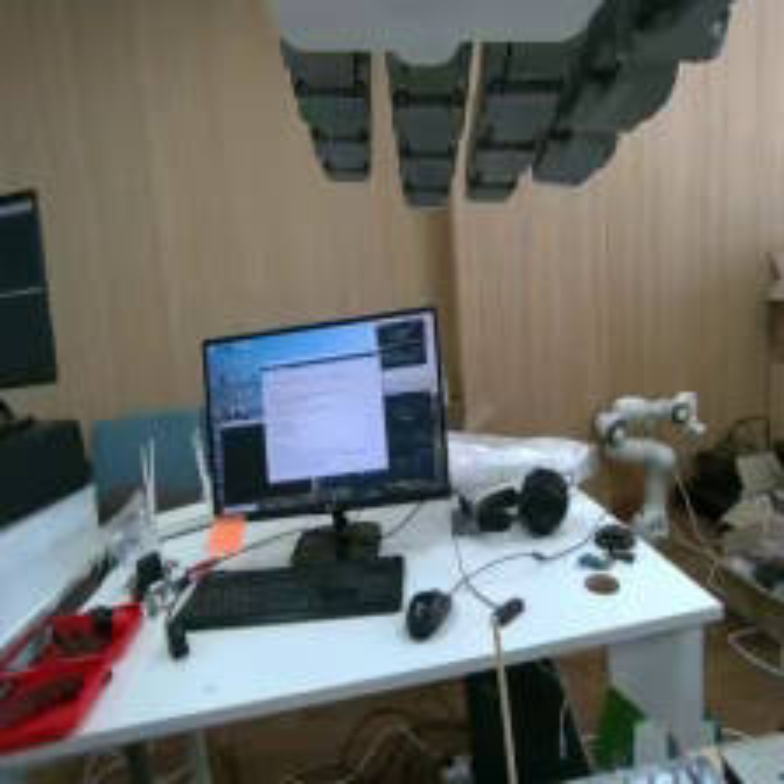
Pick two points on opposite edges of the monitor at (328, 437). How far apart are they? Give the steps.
Actual size ≈ 52.5 cm
Edges: (213, 447), (443, 428)
Size in pixels = √((443 - 213)² + (447 - 428)²) = 231 px
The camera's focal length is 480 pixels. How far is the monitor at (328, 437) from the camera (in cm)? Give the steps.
Depth = focal length · actual size / size in pixels = 480 · 52.5 / 231 = 109.1 cm
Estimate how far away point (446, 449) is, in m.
1.058
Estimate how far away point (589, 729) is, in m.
1.614
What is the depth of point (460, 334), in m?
2.597
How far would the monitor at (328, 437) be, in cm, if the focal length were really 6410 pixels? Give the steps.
Depth = focal length · actual size / size in pixels = 6410 · 52.5 / 231 = 1456.8 cm
